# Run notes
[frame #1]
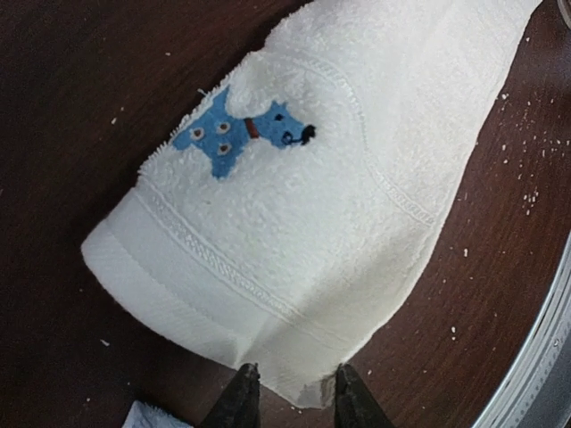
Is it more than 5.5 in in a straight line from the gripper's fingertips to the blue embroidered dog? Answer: No
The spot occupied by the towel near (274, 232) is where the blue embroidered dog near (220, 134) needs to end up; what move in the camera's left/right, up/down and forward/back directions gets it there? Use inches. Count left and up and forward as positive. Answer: (-0.7, -1.3, 0.3)
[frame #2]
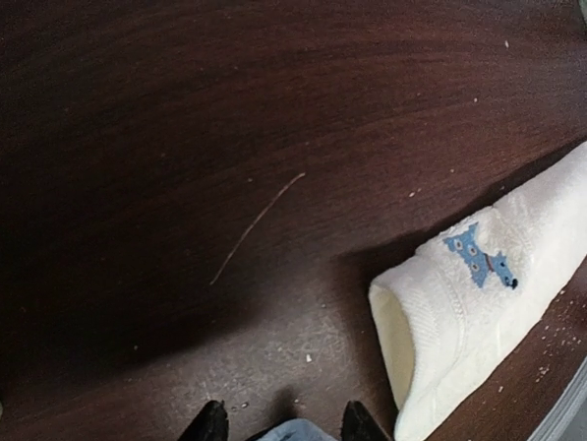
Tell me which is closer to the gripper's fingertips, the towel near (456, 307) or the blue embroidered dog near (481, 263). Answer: towel
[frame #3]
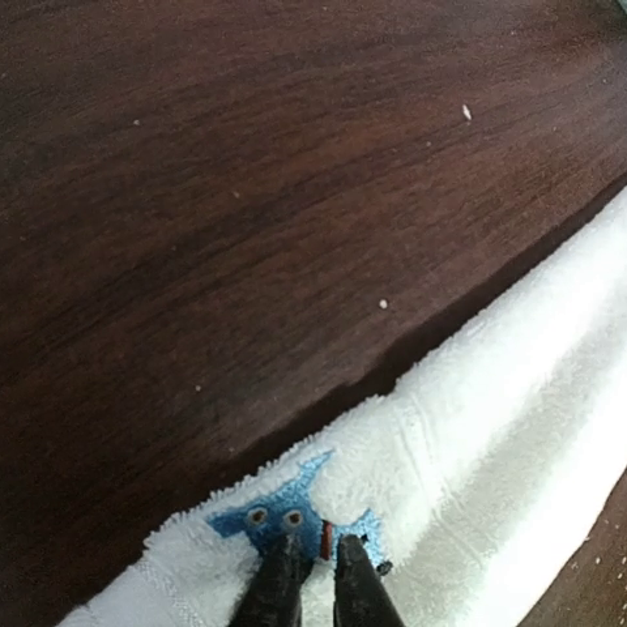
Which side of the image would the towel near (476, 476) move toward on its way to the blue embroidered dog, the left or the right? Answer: left
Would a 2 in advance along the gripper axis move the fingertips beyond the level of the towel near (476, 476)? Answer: Yes
